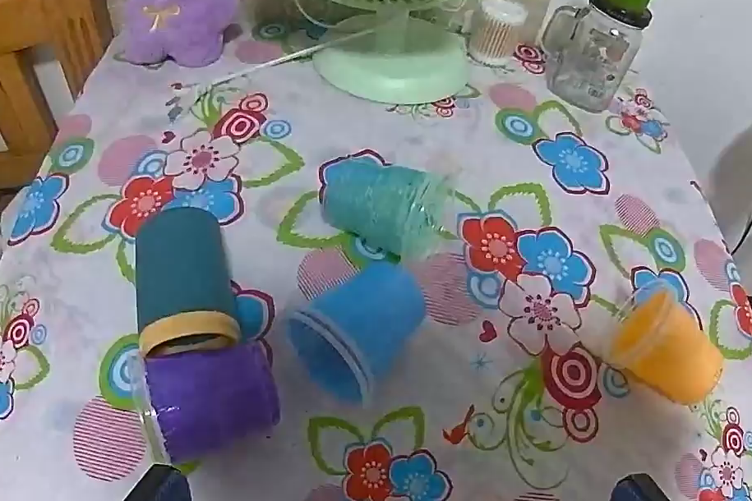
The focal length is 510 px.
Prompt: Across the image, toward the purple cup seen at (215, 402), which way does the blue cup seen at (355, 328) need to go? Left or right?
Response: left

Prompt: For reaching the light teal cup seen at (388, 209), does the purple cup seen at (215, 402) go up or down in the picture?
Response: up

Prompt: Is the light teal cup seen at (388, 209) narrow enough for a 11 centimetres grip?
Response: yes

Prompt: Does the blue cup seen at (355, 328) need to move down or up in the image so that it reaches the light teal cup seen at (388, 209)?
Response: up

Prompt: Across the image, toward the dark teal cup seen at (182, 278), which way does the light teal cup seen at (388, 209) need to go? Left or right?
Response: left

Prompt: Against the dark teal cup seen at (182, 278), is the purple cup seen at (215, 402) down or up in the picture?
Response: down

